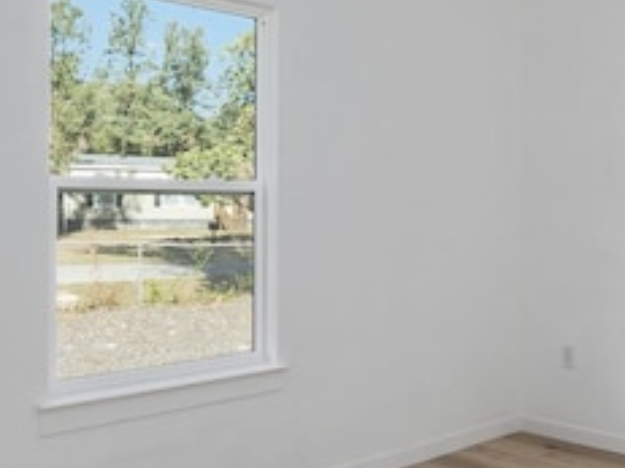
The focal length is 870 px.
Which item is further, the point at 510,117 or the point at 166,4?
the point at 510,117

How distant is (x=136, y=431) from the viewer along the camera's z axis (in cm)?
336

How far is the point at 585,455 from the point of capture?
13.6ft

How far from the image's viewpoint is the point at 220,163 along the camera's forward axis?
12.0 ft

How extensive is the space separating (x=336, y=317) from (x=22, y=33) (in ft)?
5.45

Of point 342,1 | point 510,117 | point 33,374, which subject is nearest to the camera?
point 33,374

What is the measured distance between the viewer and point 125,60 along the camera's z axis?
11.2 feet

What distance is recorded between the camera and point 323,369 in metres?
3.86

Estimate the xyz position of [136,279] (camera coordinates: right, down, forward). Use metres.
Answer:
(-0.62, 0.17, 3.46)

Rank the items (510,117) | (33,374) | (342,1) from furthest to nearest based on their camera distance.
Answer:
(510,117) > (342,1) > (33,374)

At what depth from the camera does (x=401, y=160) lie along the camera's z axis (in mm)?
4118

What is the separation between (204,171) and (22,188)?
718 millimetres

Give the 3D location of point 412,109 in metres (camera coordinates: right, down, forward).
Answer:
(0.49, -0.60, 4.15)

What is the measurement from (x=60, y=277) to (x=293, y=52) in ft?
4.16

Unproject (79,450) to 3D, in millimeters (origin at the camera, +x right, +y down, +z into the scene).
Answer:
(-751, 730, 3232)

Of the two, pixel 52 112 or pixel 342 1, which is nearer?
pixel 52 112

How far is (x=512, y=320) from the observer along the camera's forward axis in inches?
181

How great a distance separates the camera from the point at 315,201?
3.82 m

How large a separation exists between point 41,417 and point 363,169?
1.64 metres

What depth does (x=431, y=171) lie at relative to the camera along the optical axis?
424 centimetres

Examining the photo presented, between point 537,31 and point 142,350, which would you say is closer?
point 142,350

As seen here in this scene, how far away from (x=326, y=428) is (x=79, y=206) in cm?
139

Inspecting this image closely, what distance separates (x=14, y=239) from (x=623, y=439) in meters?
2.85
